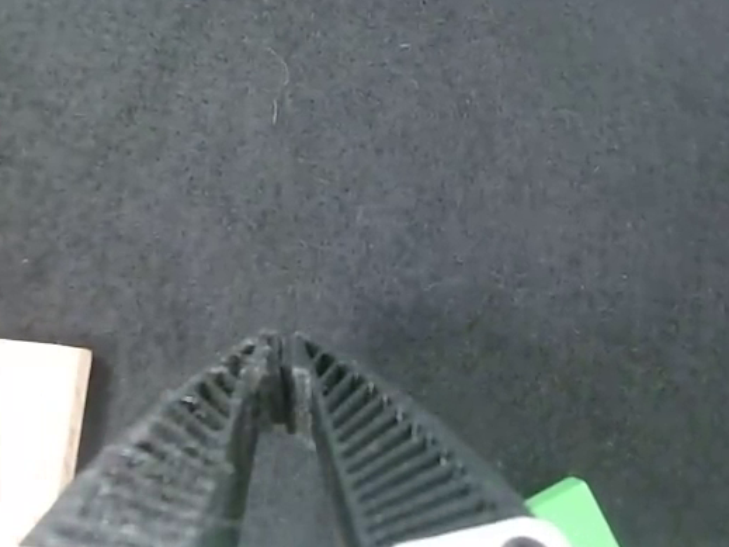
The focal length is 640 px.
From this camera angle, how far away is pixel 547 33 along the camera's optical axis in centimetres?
18.2

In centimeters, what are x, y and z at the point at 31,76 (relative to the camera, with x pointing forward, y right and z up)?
(16.5, -8.8, 5.2)

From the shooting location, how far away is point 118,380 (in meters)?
0.155

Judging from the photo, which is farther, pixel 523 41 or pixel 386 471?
pixel 523 41

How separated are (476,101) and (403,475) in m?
0.116

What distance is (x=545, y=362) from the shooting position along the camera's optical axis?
166 mm

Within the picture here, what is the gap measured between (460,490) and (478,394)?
75 mm

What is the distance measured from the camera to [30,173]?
0.528ft

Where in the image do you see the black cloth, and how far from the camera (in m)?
(451, 108), 0.175 m

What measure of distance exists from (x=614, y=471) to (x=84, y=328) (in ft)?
0.447

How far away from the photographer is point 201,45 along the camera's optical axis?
172 millimetres

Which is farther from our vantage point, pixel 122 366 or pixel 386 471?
pixel 122 366

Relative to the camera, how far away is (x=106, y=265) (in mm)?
159

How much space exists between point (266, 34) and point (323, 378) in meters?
0.105

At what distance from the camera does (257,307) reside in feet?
0.528

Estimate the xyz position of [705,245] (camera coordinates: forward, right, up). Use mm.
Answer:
(176, 91, 8)

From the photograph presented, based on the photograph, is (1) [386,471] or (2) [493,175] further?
(2) [493,175]

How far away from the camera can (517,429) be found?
0.532 ft
